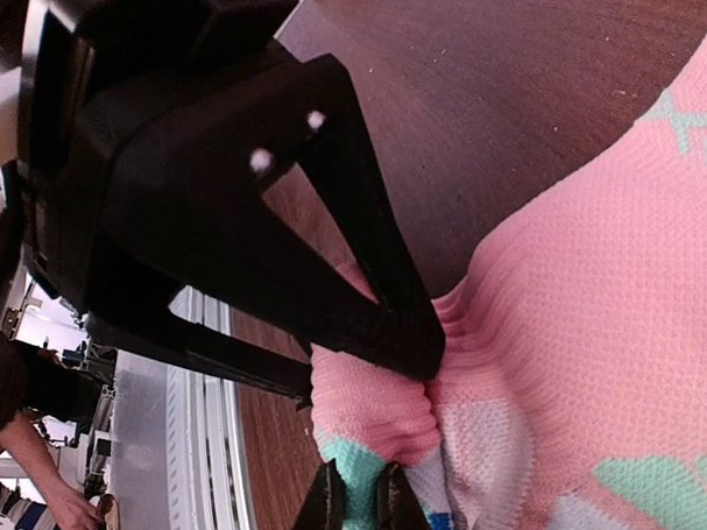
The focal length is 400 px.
what depth is the surface at (x=183, y=391) at
[A] 27.2 cm
[B] 14.2 cm
A

Tell me if the surface at (x=317, y=489) is nearer to the camera than 16 cm.
[A] Yes
[B] No
A

Please tell me the depth of the surface at (x=654, y=141) as seen from the camera.
[A] 9.9 cm
[B] 15.7 cm
[C] 3.9 cm
[D] 6.3 cm
D

Which of the surface at (x=497, y=270) and the surface at (x=167, y=249) is the camera farther from?
[A] the surface at (x=497, y=270)
[B] the surface at (x=167, y=249)
A

Checking: how far is the surface at (x=317, y=489) from the surface at (x=274, y=323)?
[A] 1.9 cm
[B] 3.9 cm
B

